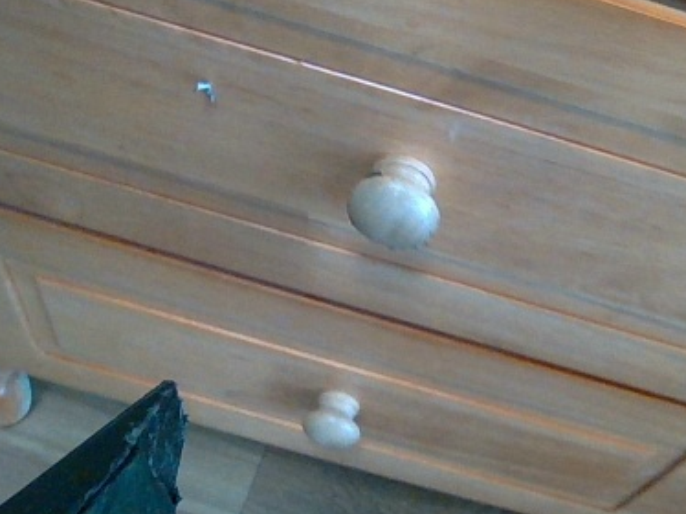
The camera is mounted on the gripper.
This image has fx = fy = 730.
[request] Relative to where the hand is now, is the drawer near x=94, y=314 left or right?
a: right
b: left
[reply] b
[request] Relative to where the hand is now, is the knob near x=393, y=208 left or right?
a: left
b: right
[reply] a
[request] What's the approach distance from the fingertips to the knob near x=393, y=208?
a: 13.8 cm
b: 9.6 cm
c: 6.6 cm
[reply] b
[request] If the gripper moves 10 cm in the direction it points, is it still short of the drawer near x=94, y=314, or not?
a: No
b: Yes
[reply] b
